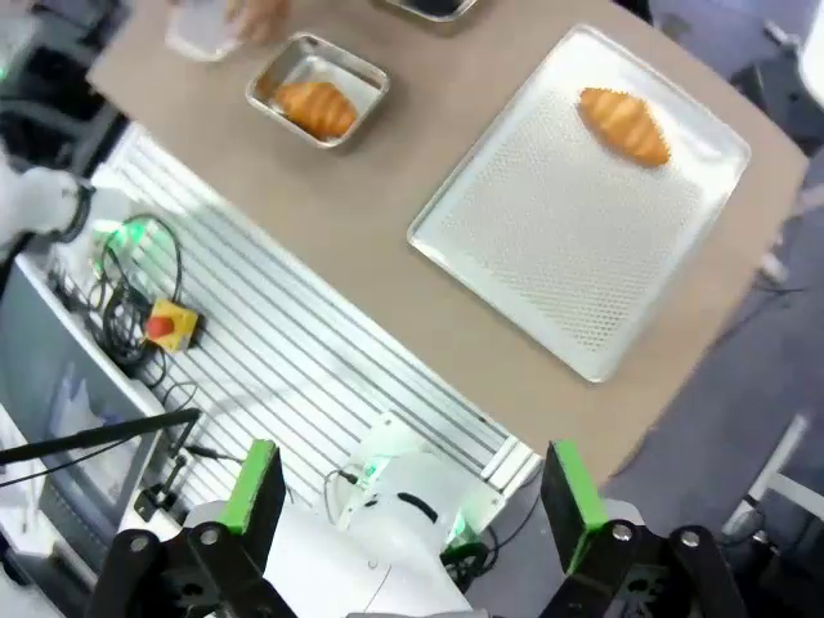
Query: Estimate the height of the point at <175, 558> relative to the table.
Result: Approximately 50.6 cm.
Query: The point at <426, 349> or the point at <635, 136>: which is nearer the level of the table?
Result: The point at <426, 349>.
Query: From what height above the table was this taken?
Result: Approximately 58.3 cm.
